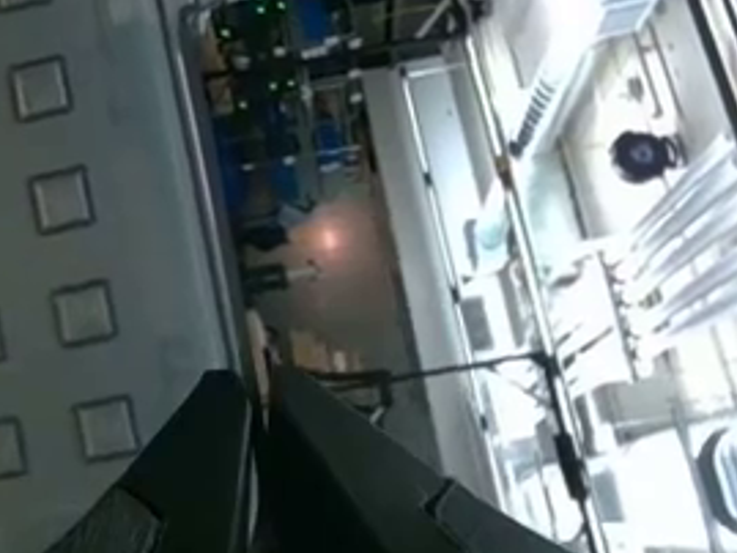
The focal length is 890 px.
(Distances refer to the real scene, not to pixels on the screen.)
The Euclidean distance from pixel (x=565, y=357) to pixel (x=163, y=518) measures 15.1 feet.
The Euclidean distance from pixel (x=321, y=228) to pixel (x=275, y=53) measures 3.2 feet.
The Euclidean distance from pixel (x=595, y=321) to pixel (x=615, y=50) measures 4.3 feet.
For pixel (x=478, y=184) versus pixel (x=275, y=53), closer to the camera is pixel (x=275, y=53).
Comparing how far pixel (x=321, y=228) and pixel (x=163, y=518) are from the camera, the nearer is pixel (x=163, y=518).
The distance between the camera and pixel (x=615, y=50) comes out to 15.0 feet.
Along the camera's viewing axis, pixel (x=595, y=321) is 14.8 feet out.
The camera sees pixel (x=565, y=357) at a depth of 15.0 feet.
